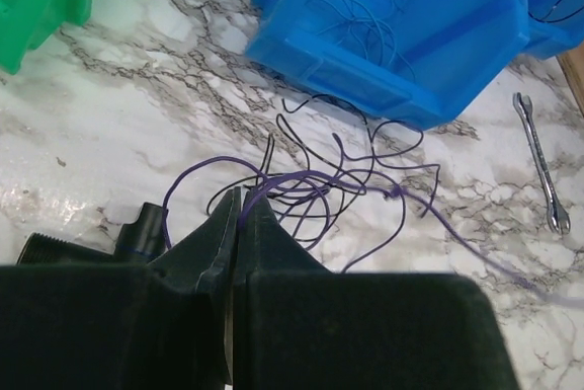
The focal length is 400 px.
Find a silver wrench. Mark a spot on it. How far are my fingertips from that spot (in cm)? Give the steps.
Where the fingertips would meet: at (246, 201), depth: about 14.9 cm
Silver wrench: at (557, 213), depth: about 39.7 cm
Ahead = object depth - fingertip depth = 39.7 - 14.9 = 24.8 cm
Right of the fingertips: about 30.4 cm
Down from the fingertips: about 4.4 cm
Distance = sqrt(ahead^2 + right^2 + down^2) = sqrt(24.8^2 + 30.4^2 + 4.4^2) = 39.5 cm
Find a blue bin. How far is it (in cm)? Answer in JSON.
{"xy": [393, 4], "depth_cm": 35.7}
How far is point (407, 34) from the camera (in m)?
0.337
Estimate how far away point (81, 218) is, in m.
0.211
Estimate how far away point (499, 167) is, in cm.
38.0
